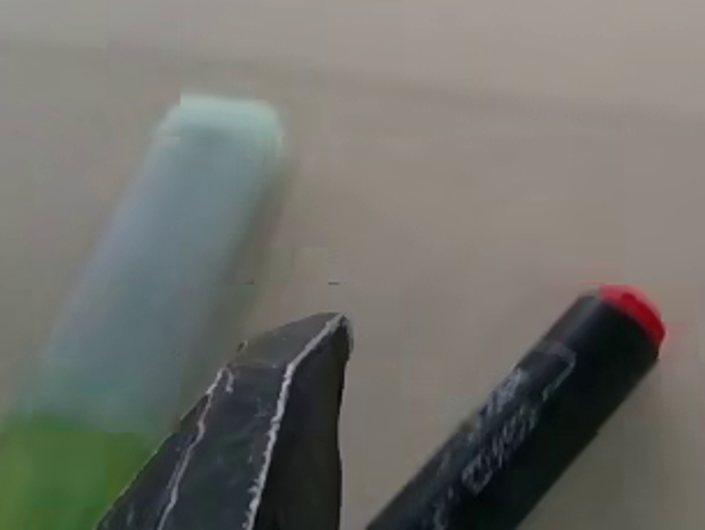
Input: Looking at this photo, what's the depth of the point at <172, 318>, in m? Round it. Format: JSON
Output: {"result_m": 0.16}
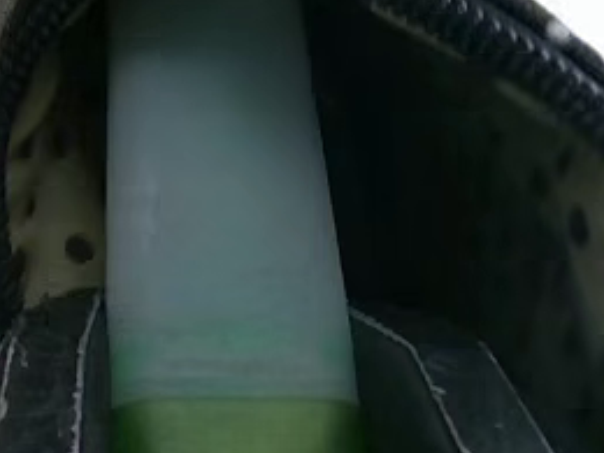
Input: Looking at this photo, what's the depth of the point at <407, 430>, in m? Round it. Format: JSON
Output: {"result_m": 0.08}
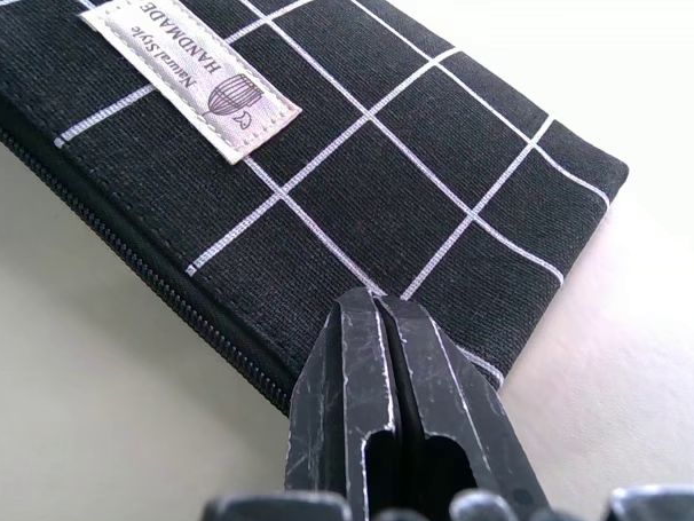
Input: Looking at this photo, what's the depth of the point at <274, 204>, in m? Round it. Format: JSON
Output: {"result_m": 0.11}
